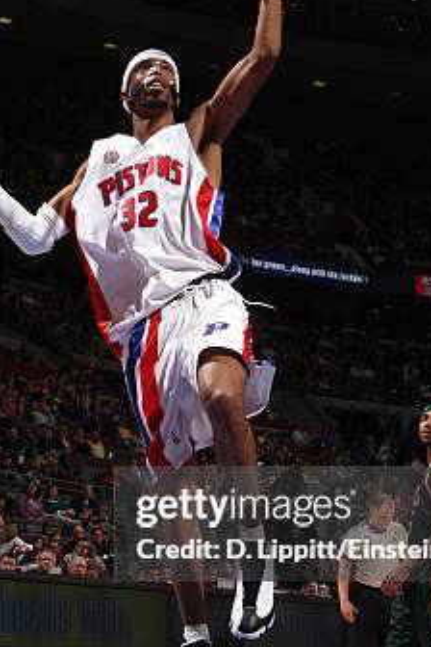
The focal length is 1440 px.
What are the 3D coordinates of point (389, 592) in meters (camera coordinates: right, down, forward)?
(0.89, 1.37, 7.31)

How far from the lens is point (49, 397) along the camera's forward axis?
75.6 ft

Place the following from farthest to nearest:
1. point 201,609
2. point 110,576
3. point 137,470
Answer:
point 137,470 > point 110,576 > point 201,609

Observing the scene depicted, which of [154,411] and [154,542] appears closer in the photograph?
[154,411]

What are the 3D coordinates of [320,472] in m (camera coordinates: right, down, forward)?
(1.87, 2.66, 25.59)

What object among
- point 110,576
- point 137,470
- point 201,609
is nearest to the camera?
point 201,609

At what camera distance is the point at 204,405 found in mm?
4839

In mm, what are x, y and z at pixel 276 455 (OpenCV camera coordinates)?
(1074, 2337, 25456)

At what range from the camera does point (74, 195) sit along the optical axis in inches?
220

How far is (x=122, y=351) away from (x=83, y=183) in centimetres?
66

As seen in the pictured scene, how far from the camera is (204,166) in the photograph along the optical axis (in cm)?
545

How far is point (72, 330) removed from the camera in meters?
27.7

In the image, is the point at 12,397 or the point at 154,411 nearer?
the point at 154,411

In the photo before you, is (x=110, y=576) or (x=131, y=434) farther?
(x=131, y=434)

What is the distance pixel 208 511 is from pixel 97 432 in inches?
303

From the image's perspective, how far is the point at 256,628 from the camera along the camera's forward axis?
4631mm

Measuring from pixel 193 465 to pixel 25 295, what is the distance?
23.2 metres

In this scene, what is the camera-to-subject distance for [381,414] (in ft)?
104

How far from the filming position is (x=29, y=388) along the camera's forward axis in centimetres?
2311

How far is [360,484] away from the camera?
26.0 meters

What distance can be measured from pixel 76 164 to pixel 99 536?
13.4 meters

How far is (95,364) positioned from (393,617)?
19798mm

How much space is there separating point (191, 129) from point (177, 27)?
23382mm
